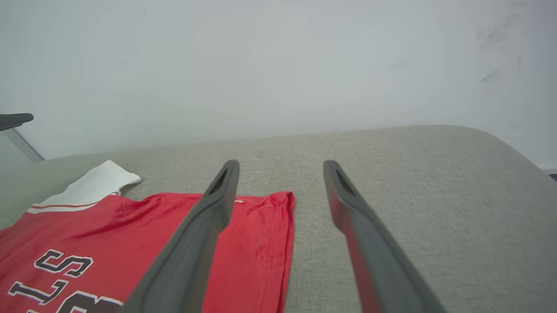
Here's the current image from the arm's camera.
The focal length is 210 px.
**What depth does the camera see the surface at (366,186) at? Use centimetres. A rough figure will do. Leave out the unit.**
27

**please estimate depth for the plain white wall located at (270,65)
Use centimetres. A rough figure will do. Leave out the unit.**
49

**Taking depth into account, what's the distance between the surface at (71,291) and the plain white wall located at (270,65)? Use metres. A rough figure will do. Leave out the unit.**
0.49

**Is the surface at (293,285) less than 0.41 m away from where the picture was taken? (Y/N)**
Y

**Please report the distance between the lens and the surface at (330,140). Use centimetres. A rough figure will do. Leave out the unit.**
39

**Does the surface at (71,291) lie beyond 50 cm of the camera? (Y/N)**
N

